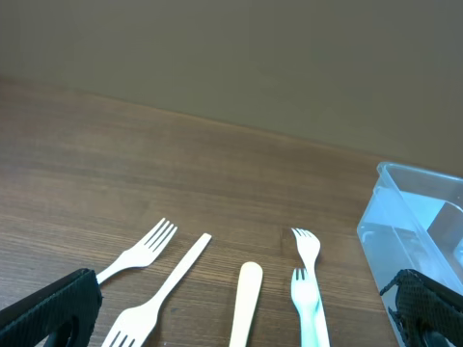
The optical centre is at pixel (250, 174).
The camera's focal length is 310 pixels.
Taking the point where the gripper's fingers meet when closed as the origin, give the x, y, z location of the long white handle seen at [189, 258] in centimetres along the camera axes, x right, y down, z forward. (-5.9, 5.0, 21.7)
